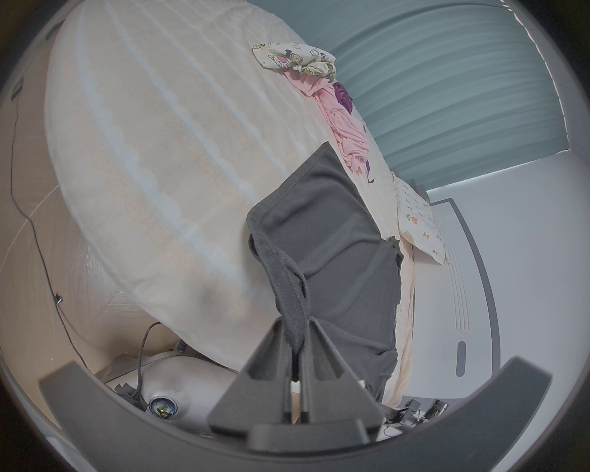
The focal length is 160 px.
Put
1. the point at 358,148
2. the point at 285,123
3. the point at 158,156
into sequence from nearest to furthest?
1. the point at 158,156
2. the point at 285,123
3. the point at 358,148

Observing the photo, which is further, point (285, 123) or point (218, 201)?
point (285, 123)

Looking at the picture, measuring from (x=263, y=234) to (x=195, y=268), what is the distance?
0.07 meters

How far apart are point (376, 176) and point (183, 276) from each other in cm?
78.6

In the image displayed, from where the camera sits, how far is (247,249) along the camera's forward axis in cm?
15.3

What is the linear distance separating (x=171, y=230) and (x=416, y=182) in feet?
6.58

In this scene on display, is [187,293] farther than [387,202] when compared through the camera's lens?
No

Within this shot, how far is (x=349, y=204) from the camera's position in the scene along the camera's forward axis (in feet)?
1.07

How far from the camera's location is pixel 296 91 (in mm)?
315

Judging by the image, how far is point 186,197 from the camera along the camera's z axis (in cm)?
12.1

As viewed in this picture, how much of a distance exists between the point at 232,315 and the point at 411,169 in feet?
6.24

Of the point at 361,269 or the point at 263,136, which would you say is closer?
the point at 263,136

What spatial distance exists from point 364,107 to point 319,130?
1346 mm

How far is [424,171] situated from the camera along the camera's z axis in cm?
127.7

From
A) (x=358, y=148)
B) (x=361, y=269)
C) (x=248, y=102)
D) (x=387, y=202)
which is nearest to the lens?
(x=248, y=102)

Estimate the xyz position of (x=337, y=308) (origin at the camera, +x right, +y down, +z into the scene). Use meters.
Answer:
(0.067, 0.114, 0.232)

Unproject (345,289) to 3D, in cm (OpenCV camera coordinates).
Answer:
(8.8, 9.1, 26.0)

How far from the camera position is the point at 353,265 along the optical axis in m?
0.29

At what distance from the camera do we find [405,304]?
0.63m

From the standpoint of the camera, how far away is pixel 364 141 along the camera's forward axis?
39.0 cm

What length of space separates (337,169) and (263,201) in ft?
0.70

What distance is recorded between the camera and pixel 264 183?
0.624 ft

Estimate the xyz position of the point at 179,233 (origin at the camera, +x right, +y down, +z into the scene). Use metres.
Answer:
(-0.093, -0.002, 0.113)
